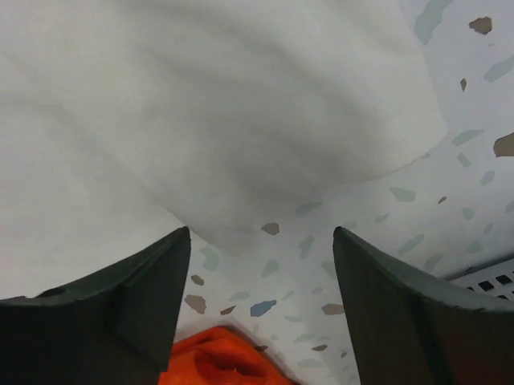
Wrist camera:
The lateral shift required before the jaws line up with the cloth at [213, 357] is 1.3 inches to the left.
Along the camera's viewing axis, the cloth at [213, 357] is 8.2 inches out.
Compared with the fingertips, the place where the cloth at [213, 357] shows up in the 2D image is lower.
